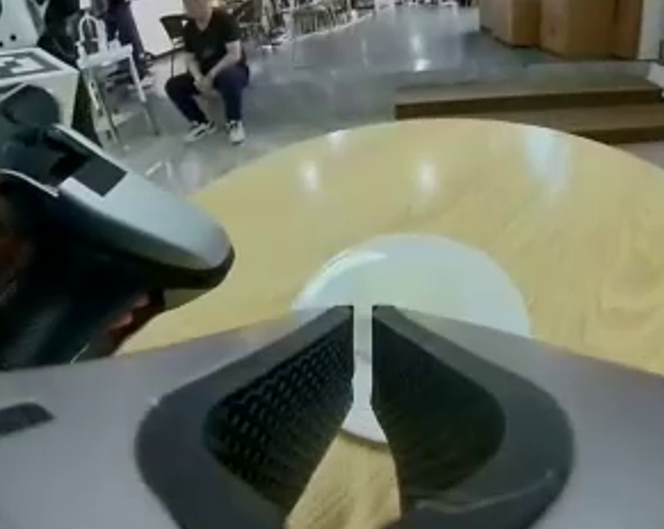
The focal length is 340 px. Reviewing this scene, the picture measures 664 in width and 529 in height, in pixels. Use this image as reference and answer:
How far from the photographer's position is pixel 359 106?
221.8 centimetres

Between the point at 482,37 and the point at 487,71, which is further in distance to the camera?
the point at 482,37

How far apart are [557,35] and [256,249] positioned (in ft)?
8.72

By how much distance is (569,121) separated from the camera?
155.8 centimetres

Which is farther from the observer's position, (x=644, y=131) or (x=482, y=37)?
(x=482, y=37)

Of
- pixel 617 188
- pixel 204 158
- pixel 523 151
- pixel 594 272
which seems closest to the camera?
pixel 594 272

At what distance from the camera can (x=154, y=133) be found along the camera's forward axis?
262.4 cm

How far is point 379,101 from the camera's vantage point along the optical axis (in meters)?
2.17

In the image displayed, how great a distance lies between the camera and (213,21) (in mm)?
1896

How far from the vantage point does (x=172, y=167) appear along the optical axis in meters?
2.18

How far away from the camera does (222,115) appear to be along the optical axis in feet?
7.96

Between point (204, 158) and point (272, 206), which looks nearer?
point (272, 206)

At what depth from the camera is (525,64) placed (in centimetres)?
178.9

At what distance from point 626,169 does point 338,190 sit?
0.31 m

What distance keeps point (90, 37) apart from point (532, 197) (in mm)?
3184

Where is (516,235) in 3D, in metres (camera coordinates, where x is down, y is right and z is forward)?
(-0.017, 0.151, 0.266)

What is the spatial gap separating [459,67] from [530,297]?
7.474 ft

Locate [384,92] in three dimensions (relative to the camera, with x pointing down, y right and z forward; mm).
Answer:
(-1148, 352, 2117)

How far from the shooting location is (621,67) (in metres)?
1.59

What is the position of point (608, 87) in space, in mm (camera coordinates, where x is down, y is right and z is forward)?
(-967, 1723, 1560)

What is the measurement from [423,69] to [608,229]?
7.210 ft

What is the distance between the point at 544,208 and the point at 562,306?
10.7cm

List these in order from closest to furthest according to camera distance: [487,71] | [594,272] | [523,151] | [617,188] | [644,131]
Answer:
[594,272] → [617,188] → [523,151] → [644,131] → [487,71]
